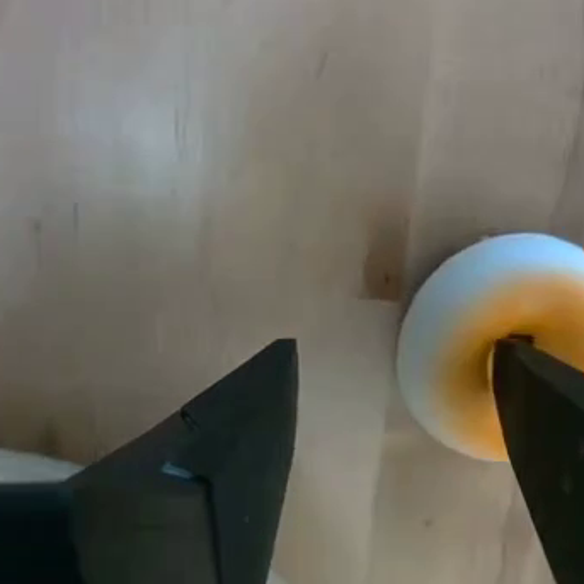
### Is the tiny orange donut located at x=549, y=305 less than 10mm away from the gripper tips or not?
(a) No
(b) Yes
a

